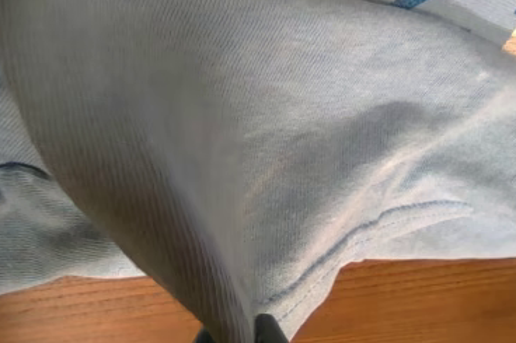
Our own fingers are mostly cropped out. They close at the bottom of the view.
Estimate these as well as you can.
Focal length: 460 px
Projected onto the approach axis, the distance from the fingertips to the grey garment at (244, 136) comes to 1.5 inches.
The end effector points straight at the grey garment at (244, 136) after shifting 0.0 inches right and 1.1 inches up.
